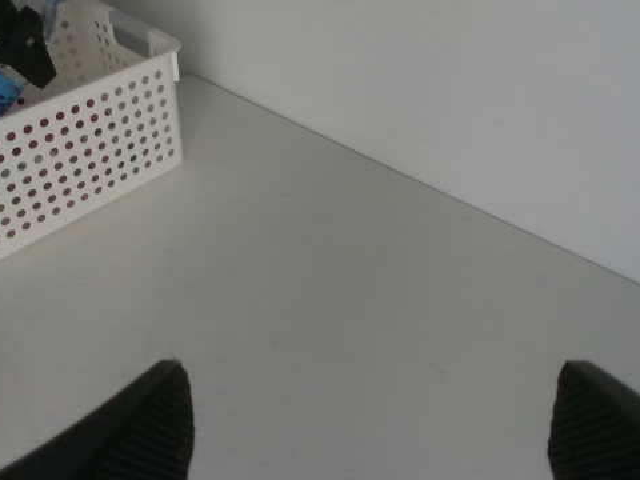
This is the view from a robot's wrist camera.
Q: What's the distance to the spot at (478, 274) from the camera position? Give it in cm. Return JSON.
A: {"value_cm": 58.8}
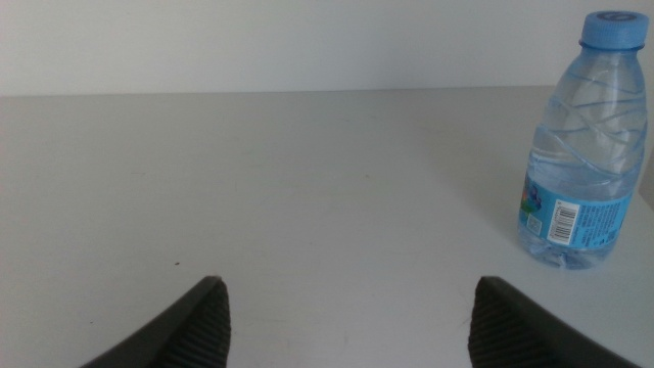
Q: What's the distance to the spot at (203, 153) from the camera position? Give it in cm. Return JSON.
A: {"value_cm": 49.6}
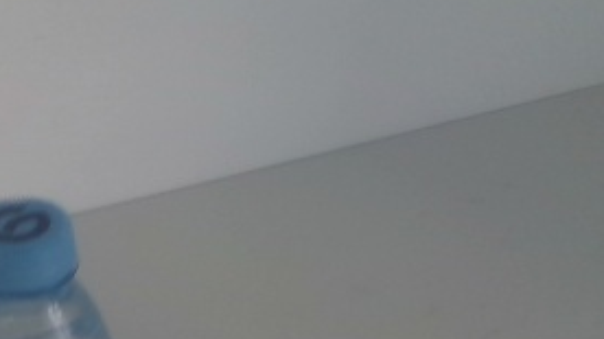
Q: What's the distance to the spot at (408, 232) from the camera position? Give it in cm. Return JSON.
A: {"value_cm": 60.1}
